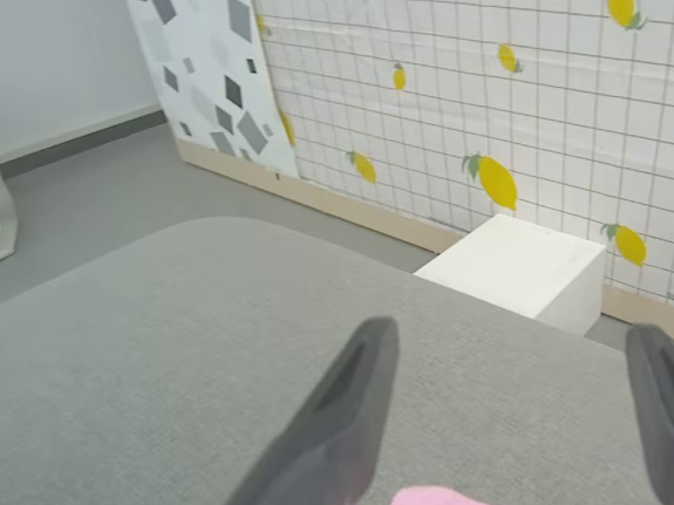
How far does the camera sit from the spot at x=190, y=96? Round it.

roughly 5 feet

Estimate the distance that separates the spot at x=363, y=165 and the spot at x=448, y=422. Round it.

roughly 3 feet

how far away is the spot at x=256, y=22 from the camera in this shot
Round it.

roughly 4 feet

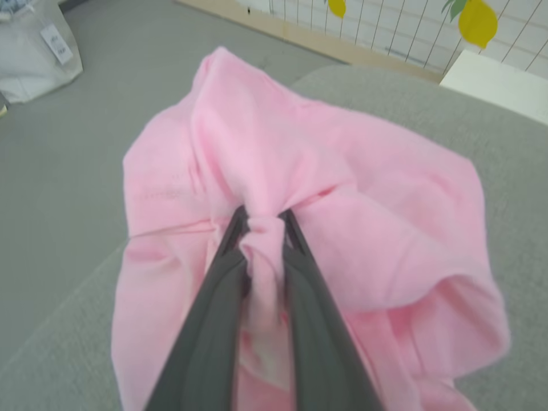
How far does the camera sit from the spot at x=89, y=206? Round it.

roughly 2 feet

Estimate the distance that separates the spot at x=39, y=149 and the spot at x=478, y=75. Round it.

roughly 4 feet

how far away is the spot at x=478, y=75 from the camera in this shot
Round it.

roughly 2 feet

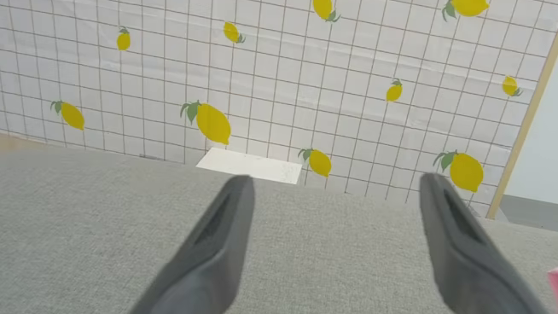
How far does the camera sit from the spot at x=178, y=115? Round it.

roughly 3 feet

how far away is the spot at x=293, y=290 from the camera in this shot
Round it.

roughly 1 foot

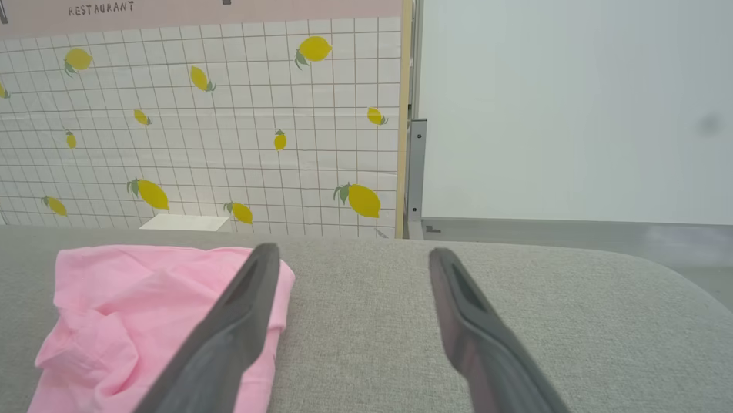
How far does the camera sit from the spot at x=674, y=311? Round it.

roughly 1 foot

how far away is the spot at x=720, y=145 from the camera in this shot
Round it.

roughly 3 feet

